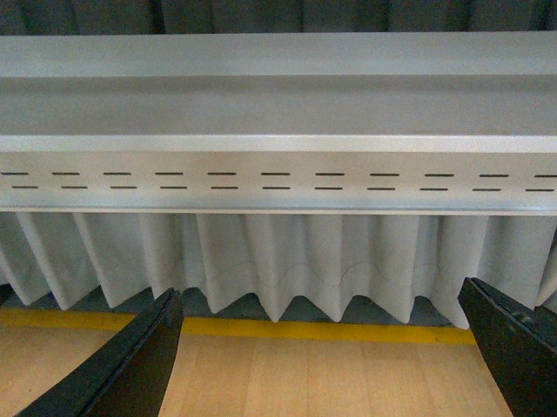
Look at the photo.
Point (345, 235) — depth?
About 77.4 centimetres.
Please give distance of point (31, 242) from point (238, 261).
About 46.5 centimetres.
How far is point (77, 295) from me, looking through this camera?
About 75.6 centimetres.
Point (238, 261) is how far from the camera?
About 82.3 centimetres.
What's the depth to point (426, 315)?
About 75.2 centimetres.
Please tell me the depth of point (23, 216) as seen from the camera.
About 74.2 centimetres.
Is point (31, 242) in excess of 100 centimetres from the lens?
No.
